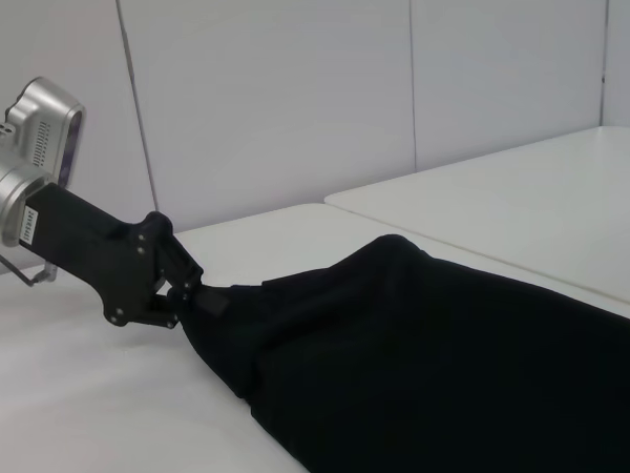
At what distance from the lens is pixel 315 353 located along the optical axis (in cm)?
42.8

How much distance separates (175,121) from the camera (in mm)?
738

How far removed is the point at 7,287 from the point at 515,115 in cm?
77.3

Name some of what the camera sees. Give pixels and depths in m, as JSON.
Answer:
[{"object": "shirt", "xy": [454, 363], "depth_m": 0.403}]

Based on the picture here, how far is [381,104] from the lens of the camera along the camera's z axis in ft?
2.902

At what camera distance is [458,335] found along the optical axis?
1.432 feet

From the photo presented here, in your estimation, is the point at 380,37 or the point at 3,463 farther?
the point at 380,37

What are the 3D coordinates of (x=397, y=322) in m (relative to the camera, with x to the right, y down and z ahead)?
(0.060, 0.062, 0.462)

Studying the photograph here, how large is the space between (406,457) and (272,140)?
55.3 cm

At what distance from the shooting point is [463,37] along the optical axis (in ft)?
3.038

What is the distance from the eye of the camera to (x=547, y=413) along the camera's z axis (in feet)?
1.128

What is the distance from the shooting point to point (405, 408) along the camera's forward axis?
0.359 meters

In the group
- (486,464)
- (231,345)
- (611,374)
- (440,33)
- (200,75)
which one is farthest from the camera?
(440,33)

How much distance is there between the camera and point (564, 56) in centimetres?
104.0

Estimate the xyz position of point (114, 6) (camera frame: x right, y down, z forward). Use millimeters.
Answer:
(-209, -240, 675)

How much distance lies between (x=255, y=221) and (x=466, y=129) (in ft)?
1.282

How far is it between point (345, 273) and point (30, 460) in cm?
26.2

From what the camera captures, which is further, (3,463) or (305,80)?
(305,80)
